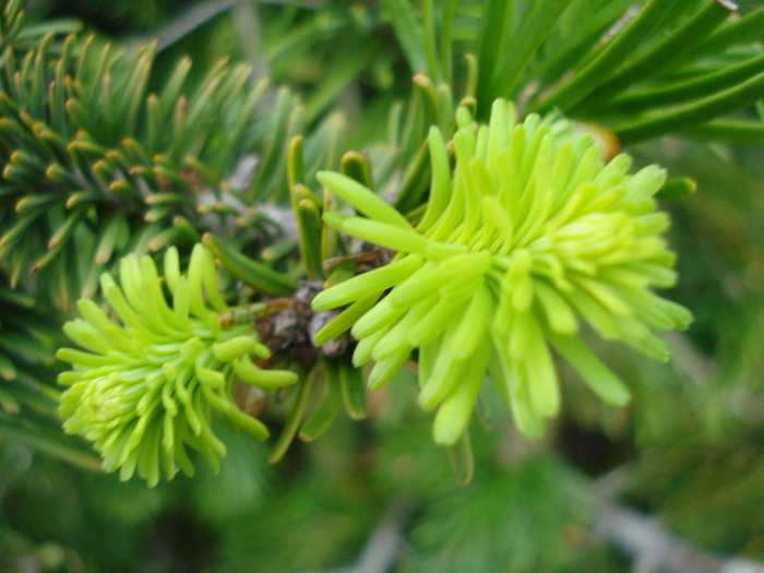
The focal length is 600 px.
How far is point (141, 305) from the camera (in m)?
0.082
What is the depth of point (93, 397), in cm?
7.8
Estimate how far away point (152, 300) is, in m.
0.080
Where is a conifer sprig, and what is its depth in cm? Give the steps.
Location: (510, 267)
Endpoints: (317, 336), (664, 215)
Apparent size = √((664 - 317)² + (336 - 215)²) = 367 px
Real size ≈ 4.2 cm
Distance = focal length × real size / apparent size = 600 × 4.2 / 367 = 6.9 cm
